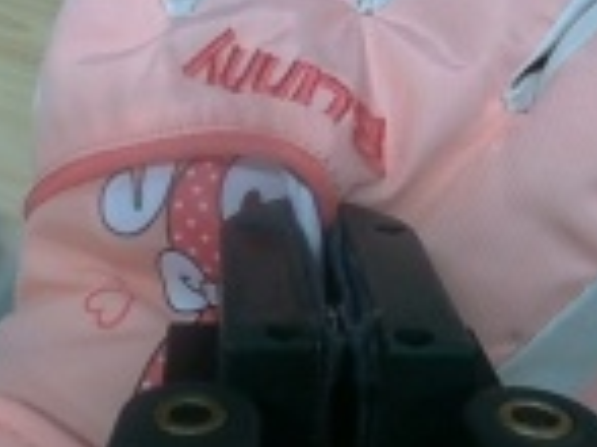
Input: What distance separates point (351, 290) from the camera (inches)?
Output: ~3.7 inches.
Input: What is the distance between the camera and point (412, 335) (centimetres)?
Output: ~8.1 centimetres.
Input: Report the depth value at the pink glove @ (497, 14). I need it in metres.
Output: ~0.121 metres.
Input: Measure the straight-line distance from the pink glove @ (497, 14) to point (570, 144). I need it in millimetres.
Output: ~23 millimetres.
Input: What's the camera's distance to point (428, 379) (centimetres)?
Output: ~7.8 centimetres.
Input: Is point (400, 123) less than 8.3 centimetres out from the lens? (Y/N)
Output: N.
